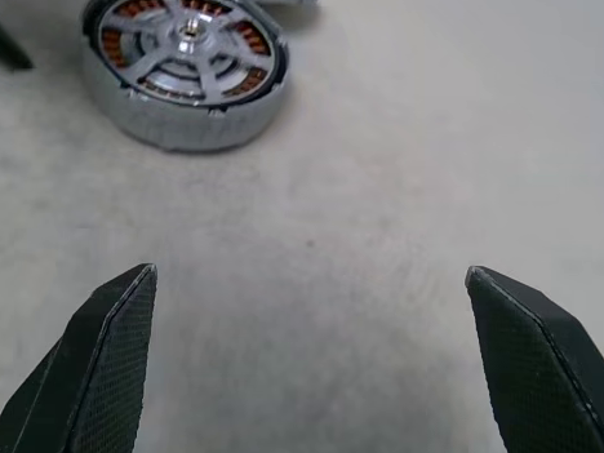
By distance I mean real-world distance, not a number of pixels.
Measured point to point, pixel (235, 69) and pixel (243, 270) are 3.6 inches apart.
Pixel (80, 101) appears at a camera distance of 8.1 inches.
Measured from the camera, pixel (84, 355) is 2.8 inches away.
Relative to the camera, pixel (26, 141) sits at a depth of 7.4 inches.
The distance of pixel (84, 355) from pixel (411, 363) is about 5.2 inches.
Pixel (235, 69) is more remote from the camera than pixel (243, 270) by 1.3 inches.
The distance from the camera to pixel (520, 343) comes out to 3.4 inches.
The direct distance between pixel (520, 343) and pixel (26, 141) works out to 7.1 inches.
